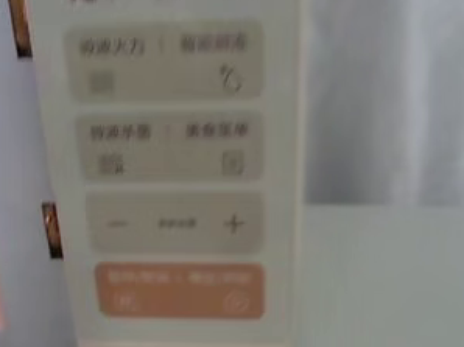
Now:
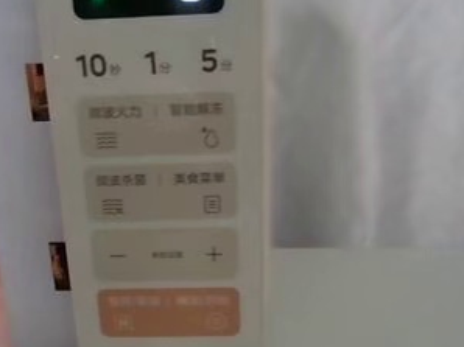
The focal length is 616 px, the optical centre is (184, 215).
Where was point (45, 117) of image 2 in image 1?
[28, 52]
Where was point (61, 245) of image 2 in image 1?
[54, 207]
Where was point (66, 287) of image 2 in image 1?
[60, 255]
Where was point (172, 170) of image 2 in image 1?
[183, 119]
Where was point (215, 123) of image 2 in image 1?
[238, 61]
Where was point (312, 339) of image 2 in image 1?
[347, 312]
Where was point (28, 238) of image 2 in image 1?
[18, 198]
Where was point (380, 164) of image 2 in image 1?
[428, 113]
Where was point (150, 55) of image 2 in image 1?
out of view
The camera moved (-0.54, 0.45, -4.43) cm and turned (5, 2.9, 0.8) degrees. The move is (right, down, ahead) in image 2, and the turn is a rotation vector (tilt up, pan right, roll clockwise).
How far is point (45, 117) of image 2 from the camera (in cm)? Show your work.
Match in image 1: (28, 52)
Lens distortion: small
Without the rotation = (28, 52) rotated by (-5, -2.9, -0.8) degrees = (-4, 109)
Shift in x = -4 - 45 = -49 px
Pixels from centre = -4 - 184 = -188 px
Depth = (focal length * move right - pixels from centre * move ahead) / shift = (616 * (-0.54) - (-188) * (-4.43)) / (-49) = (-332.64 - 832.84) / (-49) = -1165.48 / (-49) = 23.8 cm
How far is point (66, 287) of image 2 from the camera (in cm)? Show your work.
Match in image 1: (60, 255)
Lens distortion: small
Without the rotation = (60, 255) rotated by (-5, -2.9, -0.8) degrees = (27, 312)
Shift in x = 27 - 66 = -39 px
Pixels from centre = 27 - 184 = -157 px
Depth = (focal length * move right - pixels from centre * move ahead) / shift = (616 * (-0.54) - (-157) * (-4.43)) / (-39) = (-332.64 - 695.51) / (-39) = -1028.15 / (-39) = 26.4 cm
